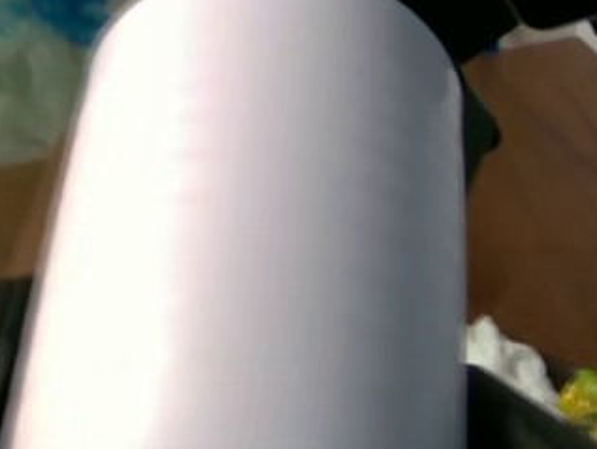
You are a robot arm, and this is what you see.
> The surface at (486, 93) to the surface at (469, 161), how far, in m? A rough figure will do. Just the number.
0.74
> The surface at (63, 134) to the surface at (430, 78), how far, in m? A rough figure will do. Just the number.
0.98
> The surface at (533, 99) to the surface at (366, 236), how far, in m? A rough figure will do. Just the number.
0.83
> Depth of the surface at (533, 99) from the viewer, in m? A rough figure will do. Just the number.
0.83
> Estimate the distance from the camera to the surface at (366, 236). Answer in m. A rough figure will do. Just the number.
0.08
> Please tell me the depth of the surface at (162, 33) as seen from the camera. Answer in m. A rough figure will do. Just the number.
0.09
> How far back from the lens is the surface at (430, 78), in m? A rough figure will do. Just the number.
0.10
